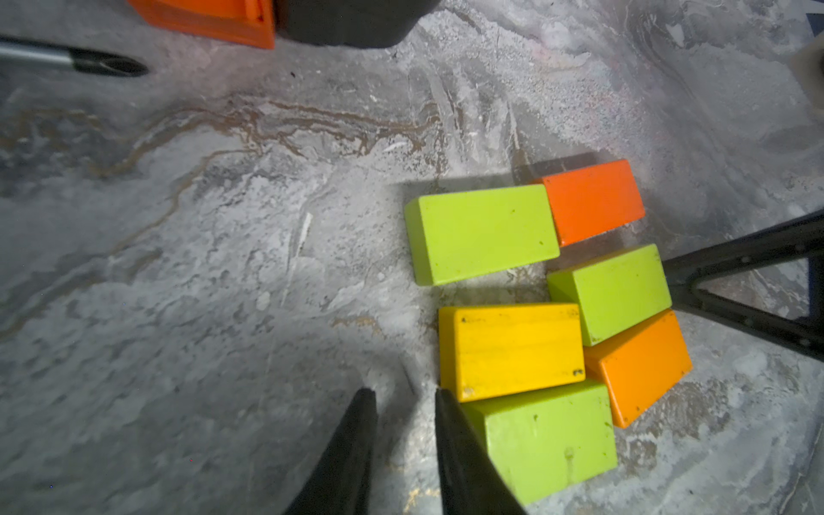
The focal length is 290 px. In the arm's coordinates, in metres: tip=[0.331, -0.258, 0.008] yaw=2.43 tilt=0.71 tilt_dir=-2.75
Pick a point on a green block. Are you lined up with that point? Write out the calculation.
Green block: pixel (476, 233)
Going straight down, the gripper lands at: (405, 406)
Offset right in the image ≈ 0.024 m
Offset up in the image ≈ 0.055 m
Image right, in the arm's axes = (cos(yaw), sin(yaw)) = (cos(2.43), sin(2.43)) = (-0.757, 0.653)
Image up, in the arm's axes = (-sin(yaw), cos(yaw)) = (-0.653, -0.757)
Move = offset right * image right + offset up * image up = 0.024 * (-0.757, 0.653) + 0.055 * (-0.653, -0.757) = (-0.054, -0.026) m
Target = tip + move = (0.331, -0.258) + (-0.054, -0.026) = (0.277, -0.284) m
Length of the move = sqrt((-0.054)^2 + (-0.026)^2) = 0.060 m
Lined up (within 0.02 m)? 0.060 >= 0.02, so no
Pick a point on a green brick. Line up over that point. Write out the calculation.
Green brick: pixel (545, 433)
Going straight down, the gripper lands at: (405, 406)
Offset right in the image ≈ 0.045 m
Offset up in the image ≈ -0.009 m
Image right, in the arm's axes = (cos(yaw), sin(yaw)) = (cos(2.43), sin(2.43)) = (-0.757, 0.653)
Image up, in the arm's axes = (-sin(yaw), cos(yaw)) = (-0.653, -0.757)
Move = offset right * image right + offset up * image up = 0.045 * (-0.757, 0.653) + (-0.009) * (-0.653, -0.757) = (-0.028, 0.036) m
Target = tip + move = (0.331, -0.258) + (-0.028, 0.036) = (0.303, -0.222) m
Length of the move = sqrt((-0.028)^2 + 0.036^2) = 0.046 m
Lined up to begin with (within 0.02 m)? 0.046 >= 0.02, so no
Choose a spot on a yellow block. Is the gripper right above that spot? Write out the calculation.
Yellow block: pixel (510, 349)
Going straight down, the gripper lands at: (405, 406)
Offset right in the image ≈ 0.035 m
Offset up in the image ≈ 0.017 m
Image right, in the arm's axes = (cos(yaw), sin(yaw)) = (cos(2.43), sin(2.43)) = (-0.757, 0.653)
Image up, in the arm's axes = (-sin(yaw), cos(yaw)) = (-0.653, -0.757)
Move = offset right * image right + offset up * image up = 0.035 * (-0.757, 0.653) + 0.017 * (-0.653, -0.757) = (-0.038, 0.010) m
Target = tip + move = (0.331, -0.258) + (-0.038, 0.010) = (0.293, -0.248) m
Length of the move = sqrt((-0.038)^2 + 0.010^2) = 0.039 m
Lined up (within 0.02 m)? 0.039 >= 0.02, so no
